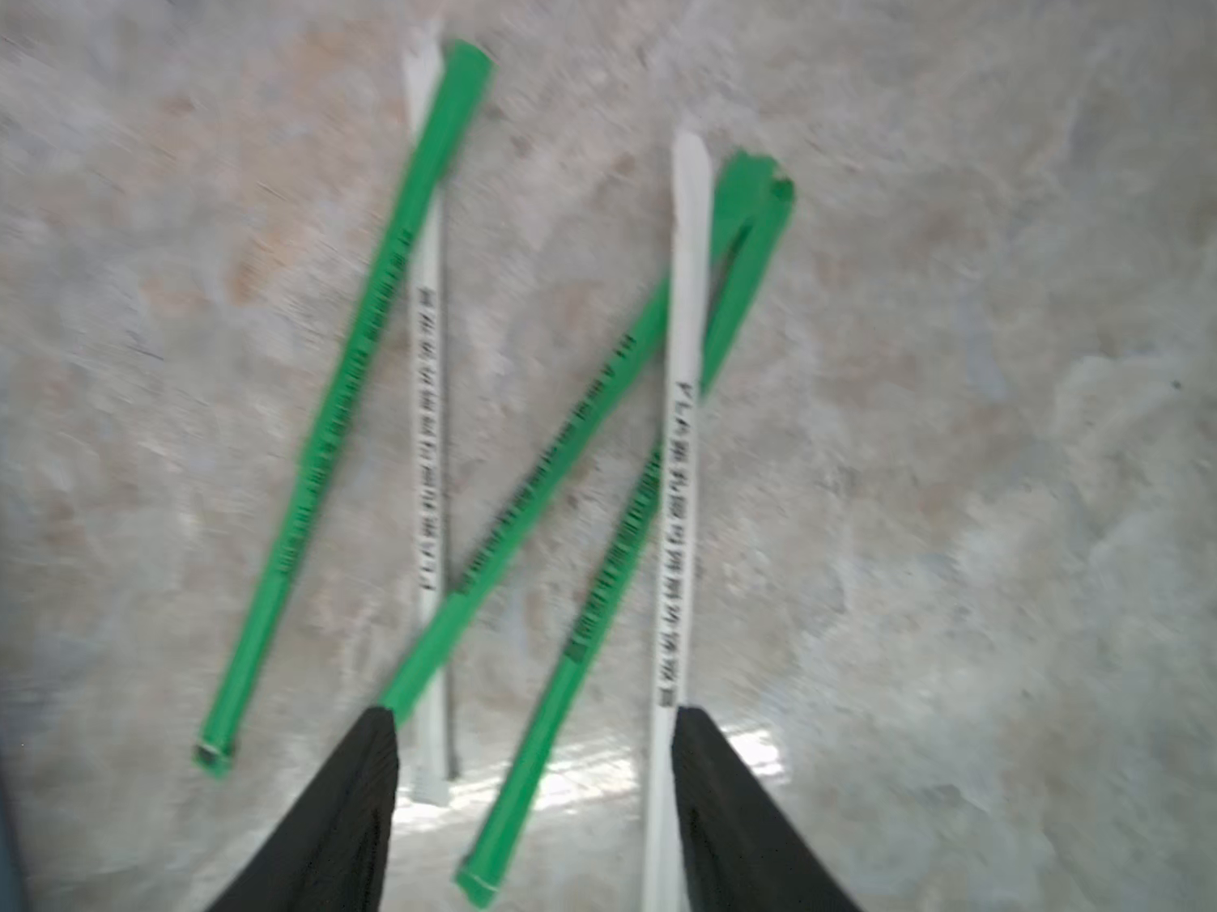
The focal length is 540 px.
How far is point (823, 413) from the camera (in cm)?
16.9
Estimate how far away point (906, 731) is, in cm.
16.6
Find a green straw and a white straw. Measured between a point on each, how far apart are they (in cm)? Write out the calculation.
Green straw: at (467, 71), depth: about 17.5 cm
White straw: at (694, 169), depth: about 17.3 cm
Gap across the image: about 7.8 cm
Depth gap = 17.5 - 17.3 = 0.2 cm
Distance = sqrt(gap across the image^2 + depth gap^2) = sqrt(7.8^2 + 0.2^2) = 7.8 cm
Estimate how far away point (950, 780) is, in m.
0.164
